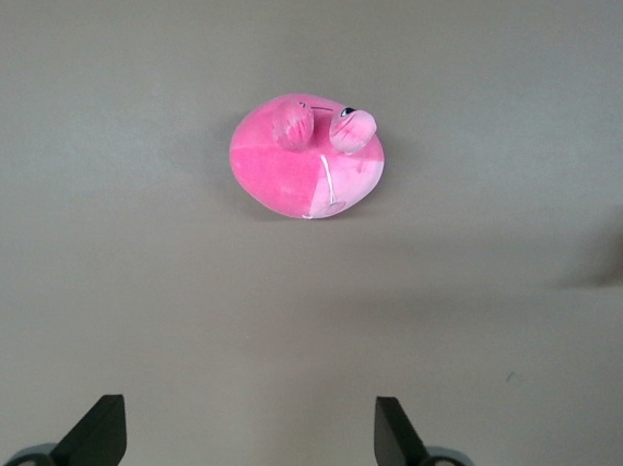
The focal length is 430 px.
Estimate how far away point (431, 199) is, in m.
0.614
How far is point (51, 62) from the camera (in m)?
0.589
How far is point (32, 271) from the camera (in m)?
0.646
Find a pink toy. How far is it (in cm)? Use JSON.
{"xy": [306, 156], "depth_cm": 46.9}
